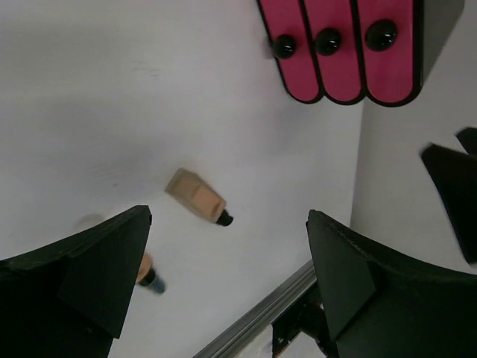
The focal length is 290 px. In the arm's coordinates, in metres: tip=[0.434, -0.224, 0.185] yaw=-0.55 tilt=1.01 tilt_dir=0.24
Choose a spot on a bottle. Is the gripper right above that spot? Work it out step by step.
Bottle: at (188, 188)
Spot straight below the gripper: (92, 169)
Error right in the image ≈ 0.087 m
Error up in the image ≈ -0.029 m
Image right, in the arm's axes = (cos(yaw), sin(yaw)) = (cos(-0.55), sin(-0.55)) = (0.853, -0.523)
Image up, in the arm's axes = (-sin(yaw), cos(yaw)) = (0.523, 0.853)
Move = error right · image right + error up · image up = 0.087 · (0.853, -0.523) + (-0.029) · (0.523, 0.853) = (0.059, -0.070) m
Target = tip + move = (0.434, -0.224) + (0.059, -0.070) = (0.493, -0.294) m
Distance to move = √(0.059² + (-0.070)²) = 0.092 m
Lined up (within 0.02 m)? 0.092 ≥ 0.02, so no
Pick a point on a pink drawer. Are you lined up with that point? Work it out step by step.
Pink drawer: at (326, 15)
Spot straight below the gripper: (92, 169)
Error right in the image ≈ 0.228 m
Error up in the image ≈ 0.156 m
Image right, in the arm's axes = (cos(yaw), sin(yaw)) = (cos(-0.55), sin(-0.55)) = (0.853, -0.523)
Image up, in the arm's axes = (-sin(yaw), cos(yaw)) = (0.523, 0.853)
Move = error right · image right + error up · image up = 0.228 · (0.853, -0.523) + 0.156 · (0.523, 0.853) = (0.276, 0.014) m
Target = tip + move = (0.434, -0.224) + (0.276, 0.014) = (0.710, -0.210) m
Distance to move = √(0.276² + 0.014²) = 0.276 m
Lined up (within 0.02 m)? 0.276 ≥ 0.02, so no
